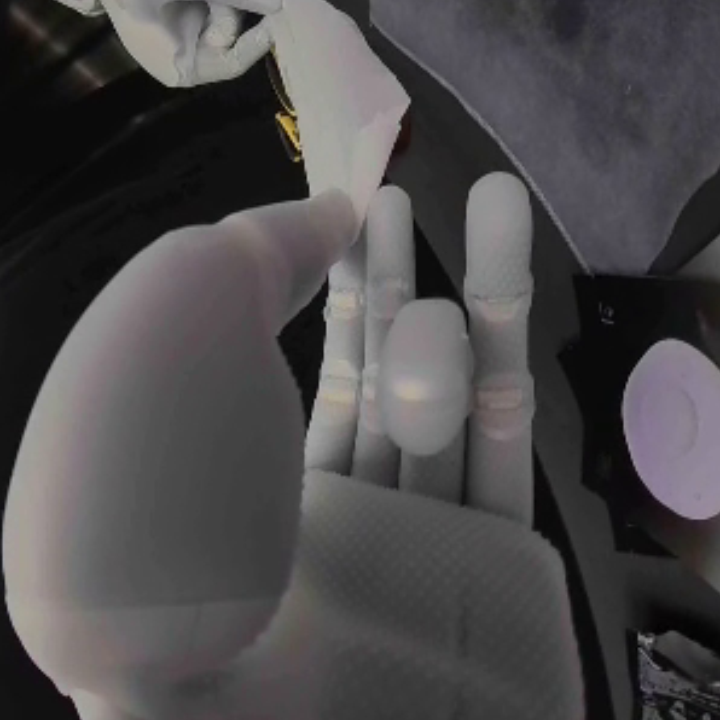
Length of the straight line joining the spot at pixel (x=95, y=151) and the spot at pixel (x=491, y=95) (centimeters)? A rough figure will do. 133
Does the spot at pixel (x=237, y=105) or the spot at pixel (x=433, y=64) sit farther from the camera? spot at pixel (x=237, y=105)
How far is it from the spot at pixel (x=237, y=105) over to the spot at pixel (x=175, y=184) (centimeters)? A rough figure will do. 32
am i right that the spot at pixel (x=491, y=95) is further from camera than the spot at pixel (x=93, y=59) nope
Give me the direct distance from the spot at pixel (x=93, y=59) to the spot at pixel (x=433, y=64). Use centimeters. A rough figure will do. 111
